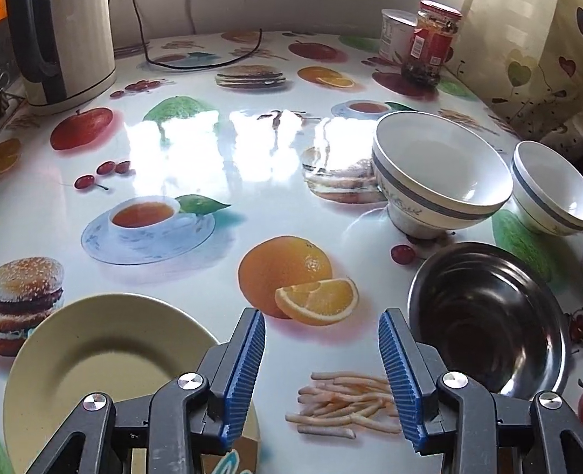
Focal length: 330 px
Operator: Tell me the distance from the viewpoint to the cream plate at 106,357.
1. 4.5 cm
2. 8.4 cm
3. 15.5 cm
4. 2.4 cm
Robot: 3.
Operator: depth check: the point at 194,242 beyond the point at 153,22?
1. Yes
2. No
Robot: 2.
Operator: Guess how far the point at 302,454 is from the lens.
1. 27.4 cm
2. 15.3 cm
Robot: 2.
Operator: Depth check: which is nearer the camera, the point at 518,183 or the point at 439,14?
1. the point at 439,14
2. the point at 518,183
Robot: 2.
